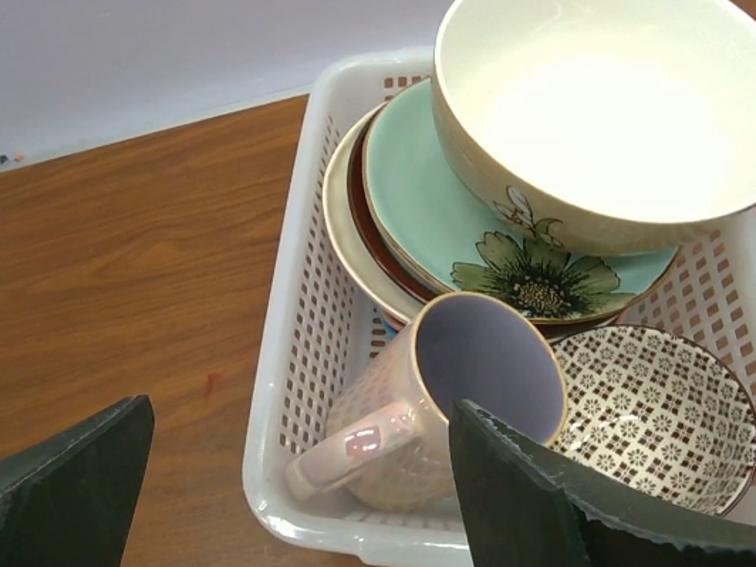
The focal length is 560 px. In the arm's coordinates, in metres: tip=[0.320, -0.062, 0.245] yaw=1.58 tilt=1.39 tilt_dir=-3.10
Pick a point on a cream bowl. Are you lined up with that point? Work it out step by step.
Cream bowl: at (606, 104)
Going straight down, the gripper lands at: (352, 516)
Gap right in the image ≈ 0.159 m
Gap up in the image ≈ 0.217 m
Image right, in the arm's axes = (cos(yaw), sin(yaw)) = (cos(1.58), sin(1.58)) = (-0.009, 1.000)
Image up, in the arm's axes = (-sin(yaw), cos(yaw)) = (-1.000, -0.009)
Move = gap right · image right + gap up · image up = 0.159 · (-0.009, 1.000) + 0.217 · (-1.000, -0.009) = (-0.218, 0.157) m
New position = tip + move = (0.320, -0.062) + (-0.218, 0.157) = (0.102, 0.095) m
Distance to move = √((-0.218)² + 0.157²) = 0.269 m
Lined up (within 0.02 m)? 0.269 ≥ 0.02, so no
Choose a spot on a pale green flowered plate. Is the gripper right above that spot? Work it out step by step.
Pale green flowered plate: at (448, 239)
Going straight down, the gripper lands at: (352, 516)
Gap right in the image ≈ 0.062 m
Gap up in the image ≈ 0.157 m
Image right, in the arm's axes = (cos(yaw), sin(yaw)) = (cos(1.58), sin(1.58)) = (-0.009, 1.000)
Image up, in the arm's axes = (-sin(yaw), cos(yaw)) = (-1.000, -0.009)
Move = gap right · image right + gap up · image up = 0.062 · (-0.009, 1.000) + 0.157 · (-1.000, -0.009) = (-0.158, 0.061) m
New position = tip + move = (0.320, -0.062) + (-0.158, 0.061) = (0.162, -0.001) m
Distance to move = √((-0.158)² + 0.061²) = 0.169 m
Lined up (within 0.02 m)? 0.169 ≥ 0.02, so no
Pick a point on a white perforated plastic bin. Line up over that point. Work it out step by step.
White perforated plastic bin: at (324, 333)
Going straight down, the gripper lands at: (352, 516)
Gap right in the image ≈ -0.019 m
Gap up in the image ≈ 0.123 m
Image right, in the arm's axes = (cos(yaw), sin(yaw)) = (cos(1.58), sin(1.58)) = (-0.009, 1.000)
Image up, in the arm's axes = (-sin(yaw), cos(yaw)) = (-1.000, -0.009)
Move = gap right · image right + gap up · image up = -0.019 · (-0.009, 1.000) + 0.123 · (-1.000, -0.009) = (-0.123, -0.020) m
New position = tip + move = (0.320, -0.062) + (-0.123, -0.020) = (0.197, -0.082) m
Distance to move = √((-0.123)² + (-0.020)²) = 0.125 m
Lined up before moving (within 0.02 m)? 0.125 ≥ 0.02, so no
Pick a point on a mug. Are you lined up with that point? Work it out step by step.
Mug: at (469, 347)
Going straight down, the gripper lands at: (352, 516)
Gap right in the image ≈ 0.064 m
Gap up in the image ≈ 0.081 m
Image right, in the arm's axes = (cos(yaw), sin(yaw)) = (cos(1.58), sin(1.58)) = (-0.009, 1.000)
Image up, in the arm's axes = (-sin(yaw), cos(yaw)) = (-1.000, -0.009)
Move = gap right · image right + gap up · image up = 0.064 · (-0.009, 1.000) + 0.081 · (-1.000, -0.009) = (-0.082, 0.063) m
New position = tip + move = (0.320, -0.062) + (-0.082, 0.063) = (0.238, 0.001) m
Distance to move = √((-0.082)² + 0.063²) = 0.103 m
Lined up (within 0.02 m)? 0.103 ≥ 0.02, so no
